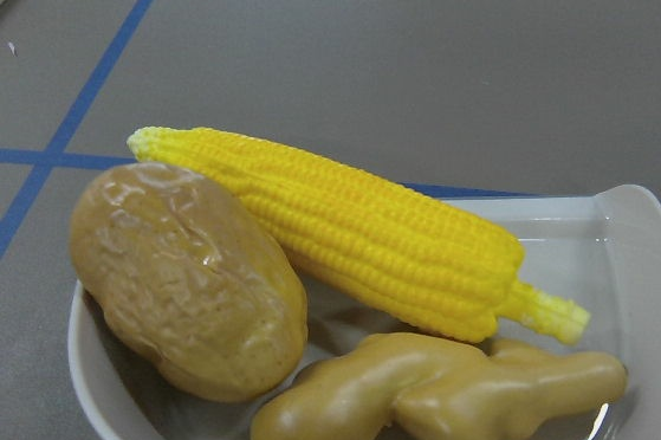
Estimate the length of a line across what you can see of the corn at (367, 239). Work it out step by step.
Actual size ≈ 19.2 cm
Endpoints: (128, 144), (584, 326)
Size in pixels = √((584 - 128)² + (326 - 144)²) = 491 px
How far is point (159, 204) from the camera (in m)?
0.169
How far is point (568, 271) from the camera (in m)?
0.249
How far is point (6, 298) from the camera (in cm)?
23.9
